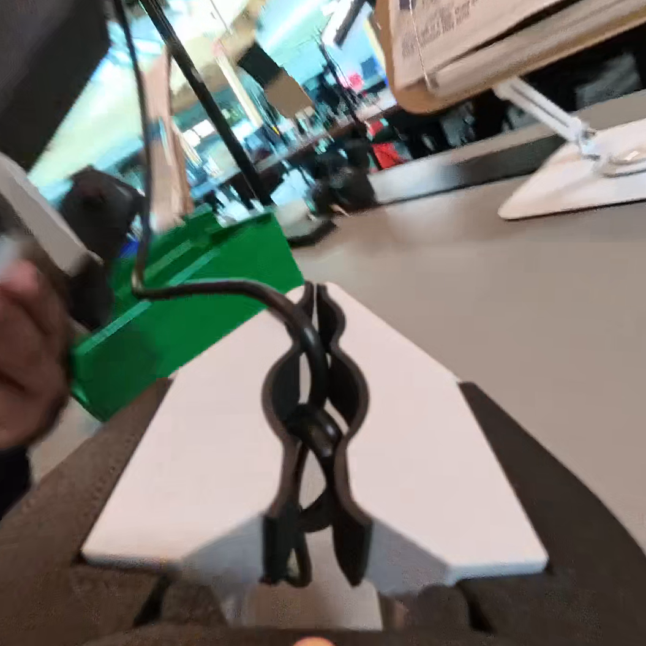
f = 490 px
Operator: Camera-wise, point (360, 537) or point (61, 374), which is closer?
Robot: point (360, 537)
Operator: Which has the larger depth value, point (455, 57) or point (39, 386)?
Robot: point (455, 57)
Operator: How far away does point (46, 373) sit from the point where this was shot? Use centimeters.
Robot: 21.8 cm
Operator: quick check: point (76, 105) or point (625, 85) closer to cam?
Robot: point (76, 105)
